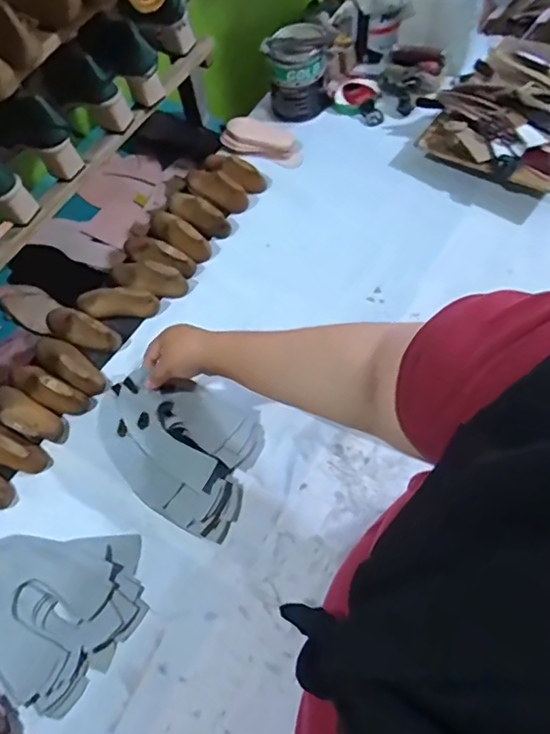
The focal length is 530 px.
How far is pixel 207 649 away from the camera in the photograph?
0.650 metres

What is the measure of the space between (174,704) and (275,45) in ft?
3.406

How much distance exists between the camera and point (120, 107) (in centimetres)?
90.7

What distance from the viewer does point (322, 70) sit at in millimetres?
1008

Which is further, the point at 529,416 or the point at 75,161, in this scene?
the point at 75,161

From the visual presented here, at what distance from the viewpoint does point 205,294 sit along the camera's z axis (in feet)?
2.989

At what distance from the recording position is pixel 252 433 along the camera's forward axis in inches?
30.07

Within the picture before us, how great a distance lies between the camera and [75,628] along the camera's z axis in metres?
0.668

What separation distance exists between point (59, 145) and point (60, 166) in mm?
31

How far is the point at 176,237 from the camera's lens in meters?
0.903

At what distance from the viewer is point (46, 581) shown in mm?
694

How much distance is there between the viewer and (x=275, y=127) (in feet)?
3.424

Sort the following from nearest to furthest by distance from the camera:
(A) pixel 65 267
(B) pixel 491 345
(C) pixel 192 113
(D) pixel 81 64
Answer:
(B) pixel 491 345 < (D) pixel 81 64 < (A) pixel 65 267 < (C) pixel 192 113

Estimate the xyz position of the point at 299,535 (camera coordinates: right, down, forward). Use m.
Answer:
(0.032, 0.224, 0.706)

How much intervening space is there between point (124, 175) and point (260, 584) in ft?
3.178

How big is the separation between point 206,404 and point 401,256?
0.427 meters

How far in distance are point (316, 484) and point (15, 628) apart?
426 millimetres

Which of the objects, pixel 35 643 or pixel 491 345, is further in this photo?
pixel 35 643

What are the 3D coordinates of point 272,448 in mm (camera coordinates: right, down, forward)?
(-3, 117, 763)

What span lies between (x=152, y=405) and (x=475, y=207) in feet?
2.118

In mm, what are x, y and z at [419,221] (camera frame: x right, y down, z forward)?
(256, -258, 938)

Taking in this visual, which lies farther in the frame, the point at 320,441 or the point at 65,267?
the point at 65,267

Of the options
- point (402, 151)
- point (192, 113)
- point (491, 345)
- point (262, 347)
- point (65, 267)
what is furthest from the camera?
point (192, 113)
